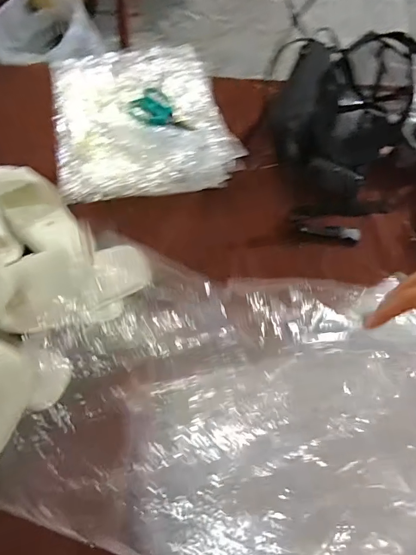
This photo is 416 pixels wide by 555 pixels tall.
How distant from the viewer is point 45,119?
36.47 inches

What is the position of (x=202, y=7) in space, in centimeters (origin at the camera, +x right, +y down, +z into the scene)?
(-2.8, -141.0, 236.8)

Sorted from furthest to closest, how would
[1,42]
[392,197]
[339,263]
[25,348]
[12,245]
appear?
[1,42] > [392,197] > [339,263] > [12,245] > [25,348]

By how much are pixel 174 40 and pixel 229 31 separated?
0.953 ft

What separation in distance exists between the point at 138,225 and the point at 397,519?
0.564 m

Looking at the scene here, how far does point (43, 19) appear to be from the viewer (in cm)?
121.8

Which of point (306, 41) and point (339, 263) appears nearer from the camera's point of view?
point (339, 263)

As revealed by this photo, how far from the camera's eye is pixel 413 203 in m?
0.812

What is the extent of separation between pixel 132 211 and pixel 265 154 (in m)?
0.274

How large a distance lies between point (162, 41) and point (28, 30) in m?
1.146

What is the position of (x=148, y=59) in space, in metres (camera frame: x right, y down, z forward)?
(-0.127, -0.461, 0.949)

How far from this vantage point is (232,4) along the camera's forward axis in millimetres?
2381

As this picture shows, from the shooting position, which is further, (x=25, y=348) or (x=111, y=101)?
(x=111, y=101)

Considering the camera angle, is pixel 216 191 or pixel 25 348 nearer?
pixel 25 348

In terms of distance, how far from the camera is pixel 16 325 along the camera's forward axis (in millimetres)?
569

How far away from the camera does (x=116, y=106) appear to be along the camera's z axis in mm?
852

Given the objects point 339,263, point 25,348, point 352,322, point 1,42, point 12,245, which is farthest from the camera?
point 1,42

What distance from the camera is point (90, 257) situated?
0.624m

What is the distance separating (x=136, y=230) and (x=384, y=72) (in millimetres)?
554

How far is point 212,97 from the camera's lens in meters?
0.880

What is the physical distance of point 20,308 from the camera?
1.893 feet

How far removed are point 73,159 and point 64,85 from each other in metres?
0.196

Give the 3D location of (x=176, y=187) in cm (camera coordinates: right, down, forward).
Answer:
(-5.5, -15.2, 75.2)
